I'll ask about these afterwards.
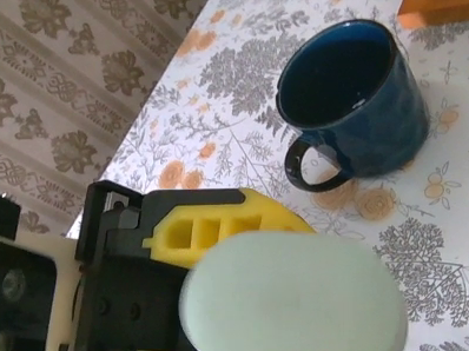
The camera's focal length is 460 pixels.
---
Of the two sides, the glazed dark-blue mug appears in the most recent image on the right.
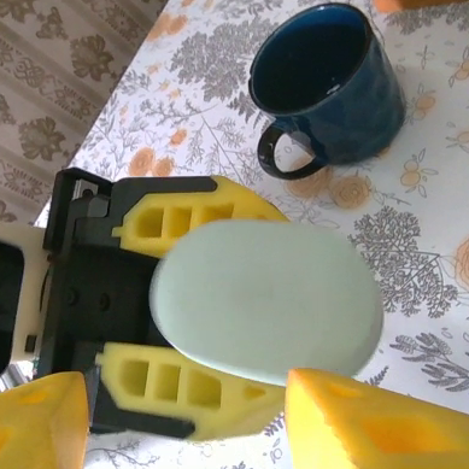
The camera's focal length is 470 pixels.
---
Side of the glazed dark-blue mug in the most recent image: right.
